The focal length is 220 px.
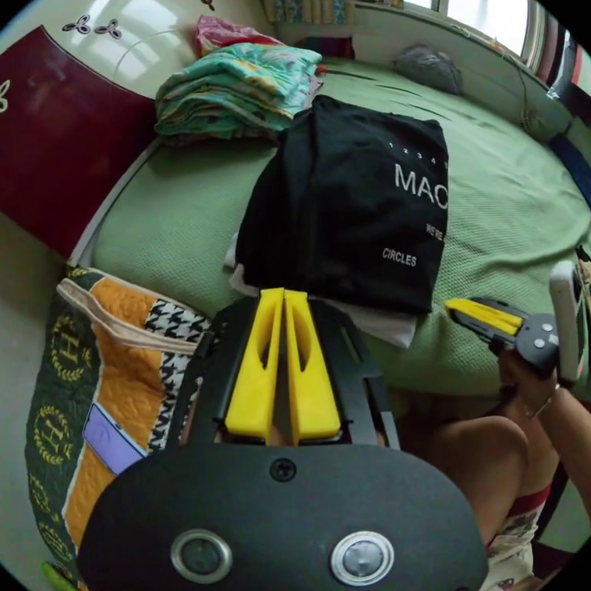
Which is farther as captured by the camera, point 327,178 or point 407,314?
point 407,314

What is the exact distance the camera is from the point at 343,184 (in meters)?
0.273

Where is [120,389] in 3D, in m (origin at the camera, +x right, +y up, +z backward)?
(-0.316, -0.168, -0.293)

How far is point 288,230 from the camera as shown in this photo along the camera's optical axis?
0.819 feet

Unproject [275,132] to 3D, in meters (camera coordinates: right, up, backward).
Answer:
(-0.044, 0.393, -0.442)

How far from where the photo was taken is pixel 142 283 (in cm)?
35.3

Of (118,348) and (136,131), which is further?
(136,131)

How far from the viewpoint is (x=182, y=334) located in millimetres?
329

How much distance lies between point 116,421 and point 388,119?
0.746 m

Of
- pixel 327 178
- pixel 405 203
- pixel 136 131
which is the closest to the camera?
pixel 327 178

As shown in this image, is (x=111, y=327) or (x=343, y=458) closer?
(x=343, y=458)

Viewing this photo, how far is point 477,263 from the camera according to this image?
0.351 m

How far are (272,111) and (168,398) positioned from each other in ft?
2.074

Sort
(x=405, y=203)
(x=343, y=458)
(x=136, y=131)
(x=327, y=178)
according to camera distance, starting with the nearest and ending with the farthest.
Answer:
(x=343, y=458)
(x=327, y=178)
(x=405, y=203)
(x=136, y=131)

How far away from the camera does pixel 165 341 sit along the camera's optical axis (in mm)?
313

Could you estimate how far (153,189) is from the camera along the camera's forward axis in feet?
1.393

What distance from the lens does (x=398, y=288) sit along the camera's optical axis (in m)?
0.293

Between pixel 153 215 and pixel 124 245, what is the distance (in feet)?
0.297

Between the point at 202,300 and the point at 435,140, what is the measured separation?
0.514 metres

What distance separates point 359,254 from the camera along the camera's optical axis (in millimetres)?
276

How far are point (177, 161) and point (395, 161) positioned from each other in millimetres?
516

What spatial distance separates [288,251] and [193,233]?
0.229 m

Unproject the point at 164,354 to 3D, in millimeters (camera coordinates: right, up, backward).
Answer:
(-202, -90, -294)
